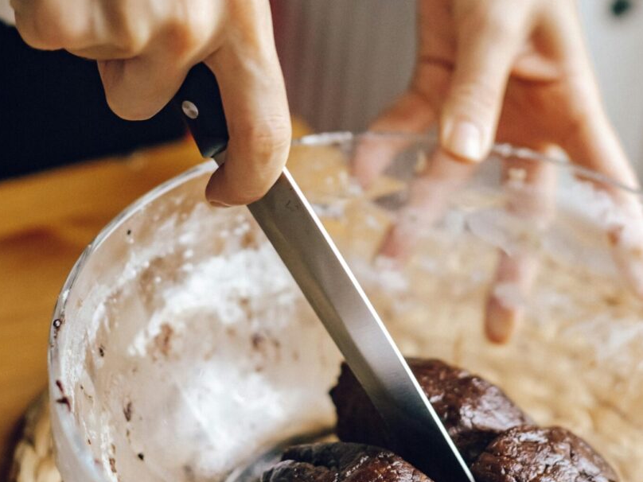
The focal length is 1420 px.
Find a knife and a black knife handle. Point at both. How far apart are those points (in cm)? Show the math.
Knife: at (337, 301), depth ≈ 59.3 cm
Black knife handle: at (203, 110), depth ≈ 54.4 cm
Difference in the image plane ≈ 8.8 cm
Depth difference = 59.3 − 54.4 = 4.9 cm
Distance = √(difference in the image plane² + depth difference²) = √(8.8² + 4.9²) = 10.1 cm
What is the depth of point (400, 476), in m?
0.585
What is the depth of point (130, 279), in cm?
66.5
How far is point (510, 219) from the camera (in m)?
0.763
